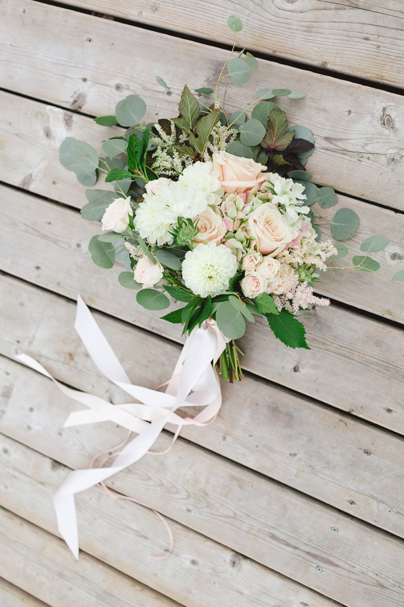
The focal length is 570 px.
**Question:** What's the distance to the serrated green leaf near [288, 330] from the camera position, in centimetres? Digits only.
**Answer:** 85.8

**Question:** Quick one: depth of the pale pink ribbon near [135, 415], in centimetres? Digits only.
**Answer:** 113.2

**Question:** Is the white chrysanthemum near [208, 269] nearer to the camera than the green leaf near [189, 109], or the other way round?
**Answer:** white chrysanthemum

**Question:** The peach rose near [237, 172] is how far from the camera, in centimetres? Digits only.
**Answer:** 85.8

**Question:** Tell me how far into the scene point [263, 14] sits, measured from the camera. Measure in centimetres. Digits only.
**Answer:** 102.8

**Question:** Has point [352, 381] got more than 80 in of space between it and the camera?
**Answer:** No.

